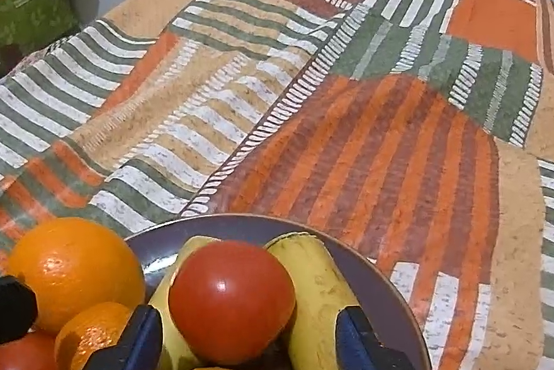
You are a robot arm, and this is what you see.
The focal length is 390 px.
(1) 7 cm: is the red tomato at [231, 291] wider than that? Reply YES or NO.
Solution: NO
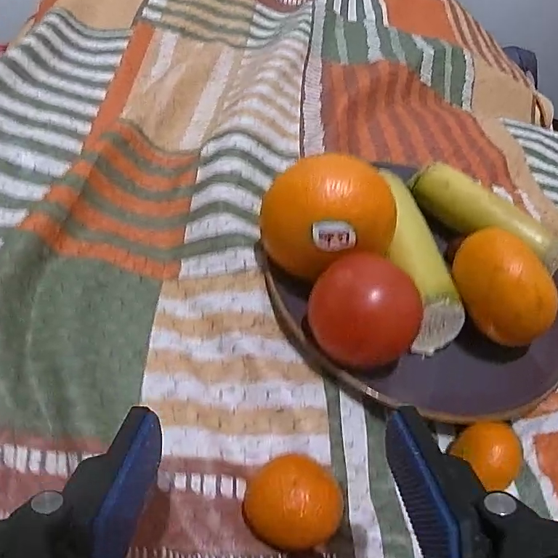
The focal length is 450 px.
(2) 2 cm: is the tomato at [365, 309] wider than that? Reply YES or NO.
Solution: YES
